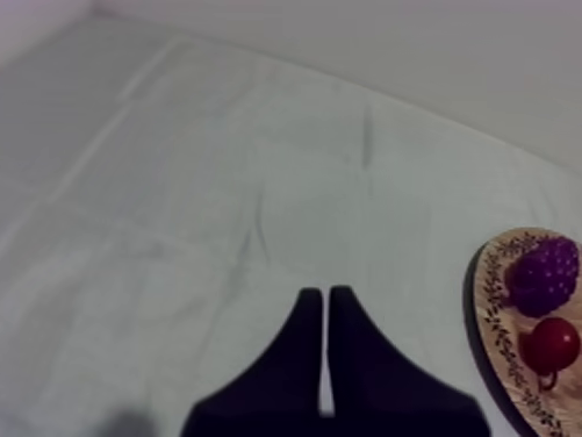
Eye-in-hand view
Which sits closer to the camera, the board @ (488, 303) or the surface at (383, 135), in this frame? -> board @ (488, 303)
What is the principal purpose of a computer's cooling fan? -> It moves air to carry heat away from the internal components.
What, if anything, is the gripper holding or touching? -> The gripper does not appear to be holding any object.
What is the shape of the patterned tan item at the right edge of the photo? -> Round, partly cut off
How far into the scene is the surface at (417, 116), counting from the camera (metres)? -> 0.628
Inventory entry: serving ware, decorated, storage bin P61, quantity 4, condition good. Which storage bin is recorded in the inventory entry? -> Bin P61
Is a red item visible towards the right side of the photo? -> Yes, it is.
